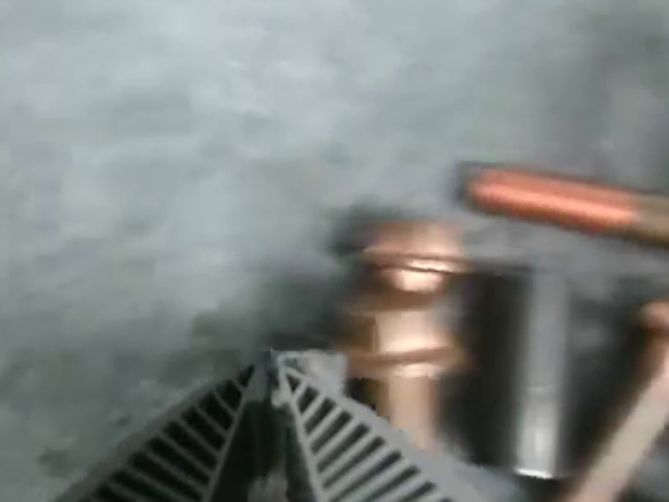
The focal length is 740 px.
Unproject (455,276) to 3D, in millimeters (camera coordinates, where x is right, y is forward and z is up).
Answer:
(23, 142, -5)

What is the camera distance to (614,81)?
0.147 meters

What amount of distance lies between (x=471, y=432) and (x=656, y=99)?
0.072 m

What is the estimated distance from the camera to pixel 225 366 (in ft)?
0.461

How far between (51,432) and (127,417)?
1.5 centimetres

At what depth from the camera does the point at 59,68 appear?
0.151 metres

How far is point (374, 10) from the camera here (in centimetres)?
15.1

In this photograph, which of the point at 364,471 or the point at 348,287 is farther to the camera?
the point at 348,287

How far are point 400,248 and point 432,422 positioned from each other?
3.3 centimetres

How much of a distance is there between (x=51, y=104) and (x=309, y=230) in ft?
0.194

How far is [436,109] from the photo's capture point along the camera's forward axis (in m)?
0.147

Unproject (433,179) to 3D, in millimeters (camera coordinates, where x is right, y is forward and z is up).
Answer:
(19, 145, 14)

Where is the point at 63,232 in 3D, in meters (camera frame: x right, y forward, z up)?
(-0.054, 0.146, 0.004)

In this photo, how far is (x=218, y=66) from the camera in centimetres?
15.0

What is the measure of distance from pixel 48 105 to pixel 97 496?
0.088 metres

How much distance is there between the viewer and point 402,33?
150mm

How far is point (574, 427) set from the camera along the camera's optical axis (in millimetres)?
138

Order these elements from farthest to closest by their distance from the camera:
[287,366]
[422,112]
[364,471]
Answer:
[422,112]
[287,366]
[364,471]

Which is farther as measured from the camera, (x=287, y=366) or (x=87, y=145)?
(x=87, y=145)

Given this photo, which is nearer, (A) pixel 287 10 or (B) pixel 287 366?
(B) pixel 287 366

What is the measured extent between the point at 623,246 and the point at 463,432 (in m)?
0.046

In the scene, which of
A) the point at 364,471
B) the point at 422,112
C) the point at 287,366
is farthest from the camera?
the point at 422,112

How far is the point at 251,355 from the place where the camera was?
0.141 m
